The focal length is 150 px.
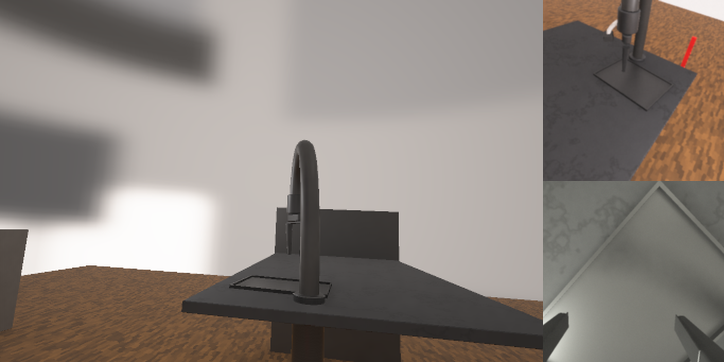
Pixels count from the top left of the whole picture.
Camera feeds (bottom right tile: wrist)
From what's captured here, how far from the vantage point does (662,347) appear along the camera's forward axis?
24.5cm

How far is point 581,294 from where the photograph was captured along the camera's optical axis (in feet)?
0.701

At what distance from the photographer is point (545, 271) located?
8.05 inches

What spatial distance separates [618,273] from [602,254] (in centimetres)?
3.6

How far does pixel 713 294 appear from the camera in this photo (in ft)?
0.759

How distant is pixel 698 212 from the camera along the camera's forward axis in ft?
0.670

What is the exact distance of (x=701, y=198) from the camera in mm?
201

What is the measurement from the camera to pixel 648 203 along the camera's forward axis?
193mm

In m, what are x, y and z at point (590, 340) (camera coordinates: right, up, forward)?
(-0.067, -0.106, 0.232)

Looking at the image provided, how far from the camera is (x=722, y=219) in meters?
0.210

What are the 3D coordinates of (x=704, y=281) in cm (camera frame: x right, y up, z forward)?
(10.4, -1.4, 22.5)
